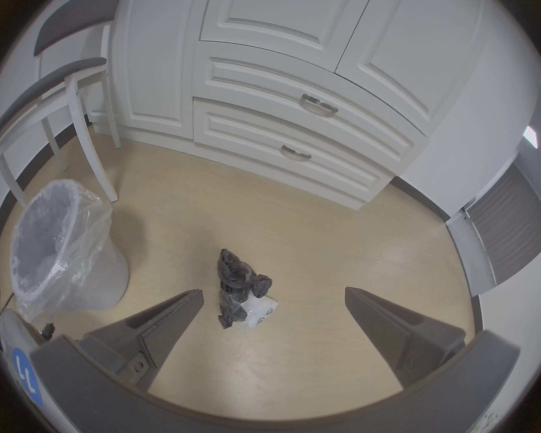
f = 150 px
Tell me how far into the scene the spot at pixel (x=160, y=229) sits, measured from the camera. Answer in millimeters.
Answer: approx. 394 mm
Quick one: how much further out is the spot at pixel (x=241, y=107) than the spot at pixel (x=170, y=292), in millimeters?
Answer: approx. 105 mm
how far away is the spot at pixel (x=243, y=167) from the camera in this shot
Answer in millimeters.
Answer: approx. 621 mm
Could you estimate how far the spot at pixel (x=250, y=206) is from the camera, in millimeters?
Answer: approx. 533 mm
camera to the spot at pixel (x=216, y=350) distance pls
Answer in millimeters.
Answer: approx. 266 mm
How far apart, point to point, are the spot at pixel (x=243, y=167) and the spot at pixel (x=256, y=95), in millimeters?
Answer: approx. 295 mm
